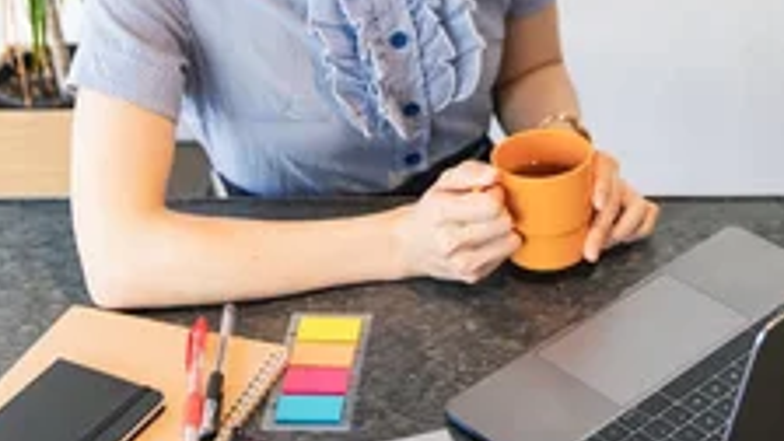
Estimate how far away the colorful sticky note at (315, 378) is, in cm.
98.4
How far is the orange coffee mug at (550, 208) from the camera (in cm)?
107.7
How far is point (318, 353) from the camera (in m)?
1.010
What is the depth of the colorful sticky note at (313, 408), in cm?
95.5
